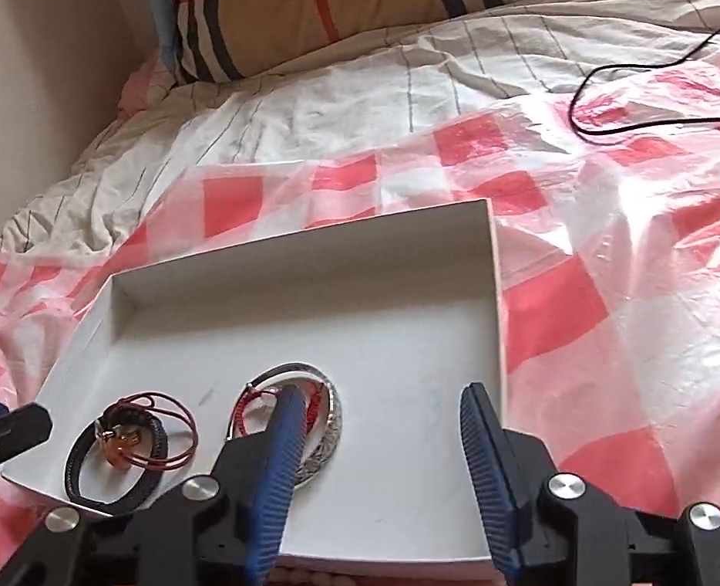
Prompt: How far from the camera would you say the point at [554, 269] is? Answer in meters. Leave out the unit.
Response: 0.230

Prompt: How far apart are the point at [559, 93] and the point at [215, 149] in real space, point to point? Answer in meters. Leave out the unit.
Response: 0.443

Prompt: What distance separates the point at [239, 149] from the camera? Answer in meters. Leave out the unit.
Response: 0.589

